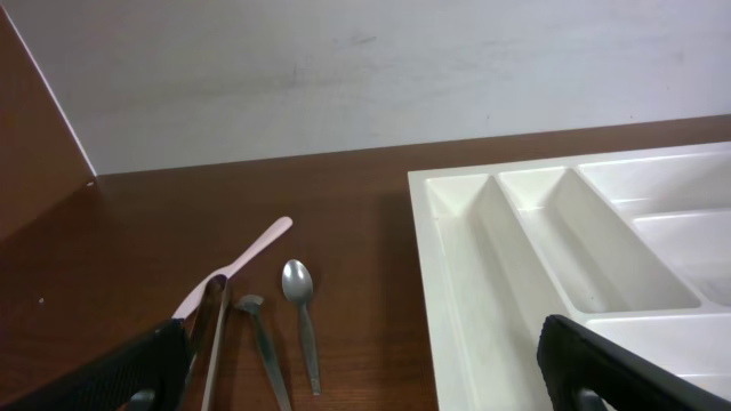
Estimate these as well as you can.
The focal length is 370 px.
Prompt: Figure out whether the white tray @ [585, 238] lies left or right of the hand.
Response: right

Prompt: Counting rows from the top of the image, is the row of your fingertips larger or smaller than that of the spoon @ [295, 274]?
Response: larger

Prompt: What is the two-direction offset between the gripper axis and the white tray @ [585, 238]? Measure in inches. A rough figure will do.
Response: right by 8 in; down by 4 in

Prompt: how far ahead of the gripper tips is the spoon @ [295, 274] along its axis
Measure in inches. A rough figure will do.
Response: 8 in

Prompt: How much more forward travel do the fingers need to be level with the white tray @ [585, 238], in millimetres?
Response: 239 mm

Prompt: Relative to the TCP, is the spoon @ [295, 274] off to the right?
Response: no

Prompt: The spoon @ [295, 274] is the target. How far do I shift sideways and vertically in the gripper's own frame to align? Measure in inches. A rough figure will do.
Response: left by 3 in; down by 5 in

